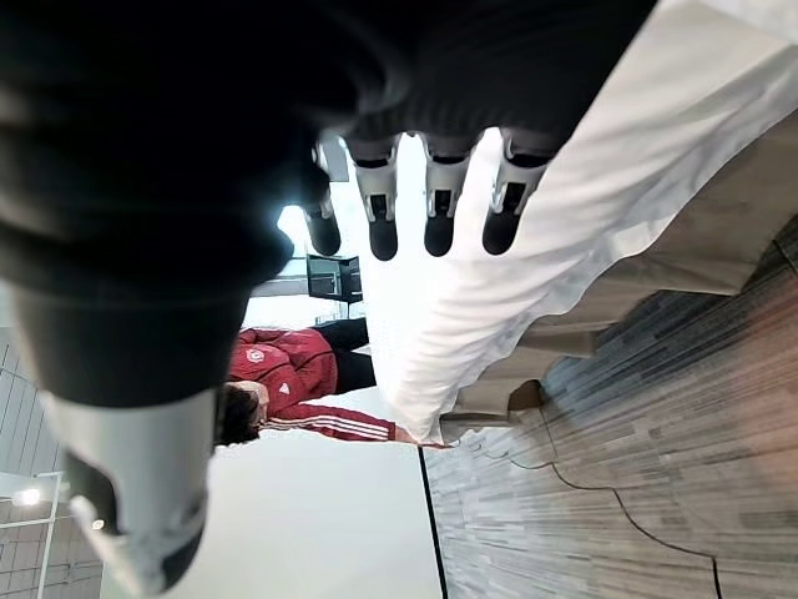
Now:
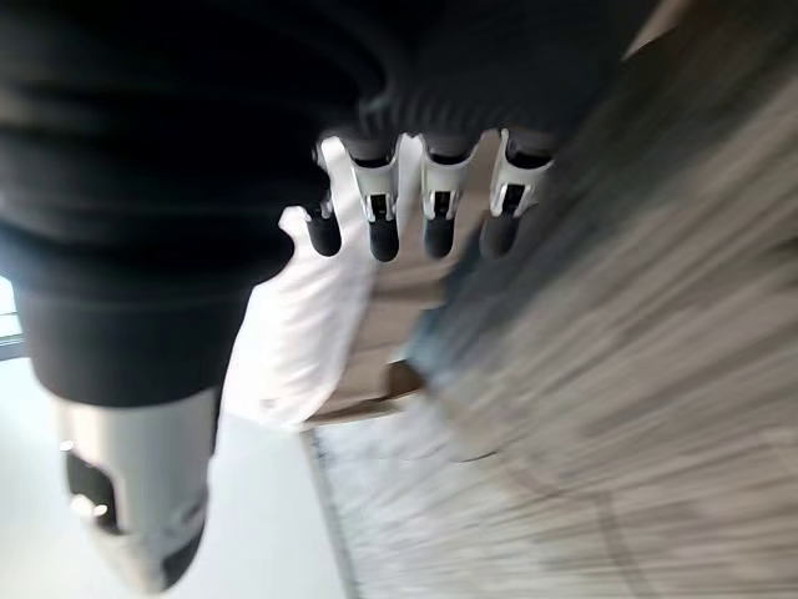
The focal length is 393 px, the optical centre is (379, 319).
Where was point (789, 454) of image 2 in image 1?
out of view
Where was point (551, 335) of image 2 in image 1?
[722, 403]
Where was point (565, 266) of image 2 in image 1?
[758, 332]
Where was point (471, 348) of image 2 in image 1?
[612, 390]
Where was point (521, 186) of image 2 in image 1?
on the gripper
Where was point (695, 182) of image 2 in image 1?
out of view
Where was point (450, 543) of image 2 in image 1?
[547, 572]
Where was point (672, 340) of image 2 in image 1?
out of view
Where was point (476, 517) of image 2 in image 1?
[583, 558]
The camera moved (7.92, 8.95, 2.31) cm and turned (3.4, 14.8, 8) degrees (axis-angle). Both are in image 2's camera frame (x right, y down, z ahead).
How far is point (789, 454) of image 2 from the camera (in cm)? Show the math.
Match in image 1: out of view, so can't triangulate
Depth ≈ 51.9 cm
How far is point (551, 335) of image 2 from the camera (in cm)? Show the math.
Match in image 1: (722, 403)
Lens distortion: small
Without the rotation = (722, 403) rotated by (-3.4, -14.8, -8) degrees = (584, 377)
Parallax in y = 377 - 335 = 42 px
Pixels from centre = 377 - 319 = 58 px
Depth = (focal length * move down - pixels from centre * move ahead) / parallax = (393 * 8.95 - 58 * 2.31) / 42 = (3517.35 - 133.98) / 42 = 3383.37 / 42 = 80.6 cm
